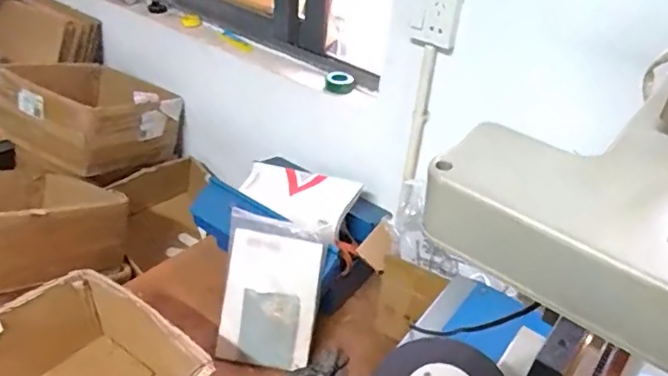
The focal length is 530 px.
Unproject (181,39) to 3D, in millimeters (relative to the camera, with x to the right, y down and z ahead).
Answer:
(-427, -416, 1522)

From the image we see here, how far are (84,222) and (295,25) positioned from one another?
2.127ft

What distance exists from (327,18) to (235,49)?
1.060 ft

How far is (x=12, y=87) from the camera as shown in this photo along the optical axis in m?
1.278

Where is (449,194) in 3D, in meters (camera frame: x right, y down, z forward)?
(0.040, 0.002, 0.183)

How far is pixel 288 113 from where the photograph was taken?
59.76 inches

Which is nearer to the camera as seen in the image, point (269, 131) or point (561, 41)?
point (561, 41)

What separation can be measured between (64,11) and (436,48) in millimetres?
1221

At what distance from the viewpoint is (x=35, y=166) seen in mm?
1298

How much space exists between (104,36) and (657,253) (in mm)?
1706

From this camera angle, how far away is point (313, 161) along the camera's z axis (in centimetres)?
157.2

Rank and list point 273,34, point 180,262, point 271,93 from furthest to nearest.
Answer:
point 271,93
point 273,34
point 180,262

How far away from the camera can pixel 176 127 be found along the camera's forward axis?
59.83 inches

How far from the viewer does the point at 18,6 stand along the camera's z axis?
1.752 metres

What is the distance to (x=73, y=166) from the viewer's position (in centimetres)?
130.9

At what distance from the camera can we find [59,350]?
36.91 inches

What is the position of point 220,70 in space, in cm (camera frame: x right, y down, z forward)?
(-32.6, -33.7, 155.4)

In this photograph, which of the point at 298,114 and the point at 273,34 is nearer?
the point at 273,34

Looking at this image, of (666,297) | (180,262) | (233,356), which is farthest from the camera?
(180,262)

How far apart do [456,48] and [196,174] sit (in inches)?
35.61

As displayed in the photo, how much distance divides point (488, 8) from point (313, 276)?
550mm

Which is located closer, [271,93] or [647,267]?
[647,267]

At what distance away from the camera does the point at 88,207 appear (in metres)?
1.109
